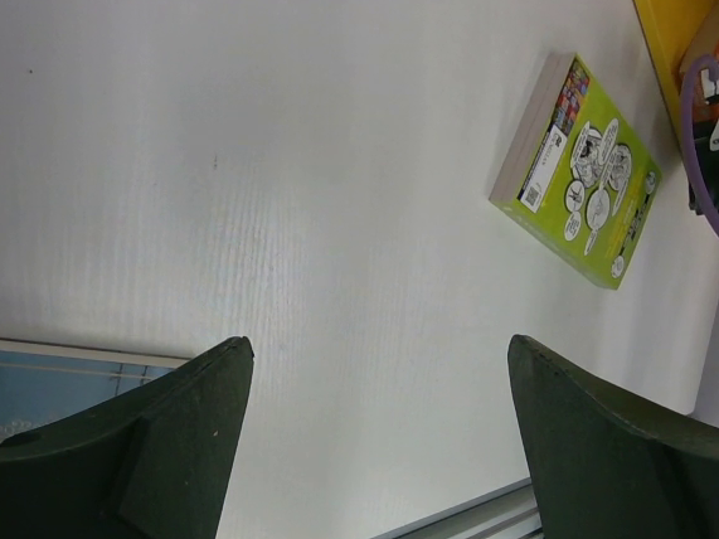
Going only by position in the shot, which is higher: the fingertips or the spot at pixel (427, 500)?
The fingertips
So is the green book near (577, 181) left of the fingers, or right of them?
Right
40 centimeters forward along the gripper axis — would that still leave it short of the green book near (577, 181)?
No
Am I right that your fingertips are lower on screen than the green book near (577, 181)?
Yes
